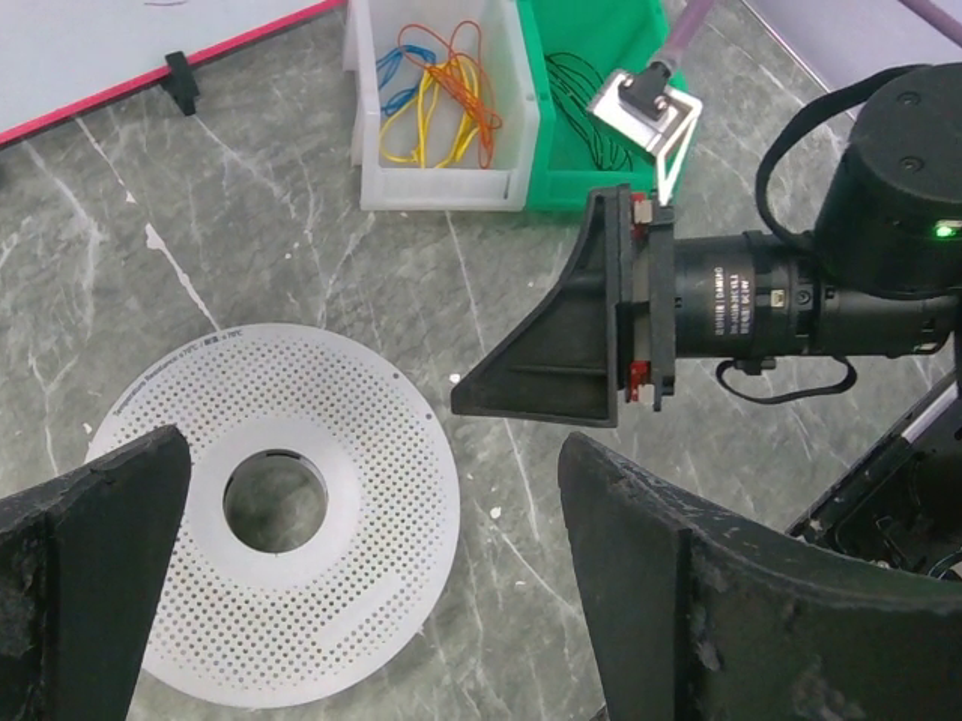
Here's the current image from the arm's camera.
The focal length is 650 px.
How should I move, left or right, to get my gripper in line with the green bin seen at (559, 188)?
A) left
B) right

B

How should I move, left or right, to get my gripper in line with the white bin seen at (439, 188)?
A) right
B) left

A

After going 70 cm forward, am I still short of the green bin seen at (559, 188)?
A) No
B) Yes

A

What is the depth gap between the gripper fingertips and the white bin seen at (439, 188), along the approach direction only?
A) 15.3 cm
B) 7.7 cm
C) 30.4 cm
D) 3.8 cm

C

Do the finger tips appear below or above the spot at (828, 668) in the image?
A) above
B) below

A

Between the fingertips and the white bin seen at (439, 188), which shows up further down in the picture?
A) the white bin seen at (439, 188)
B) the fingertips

B

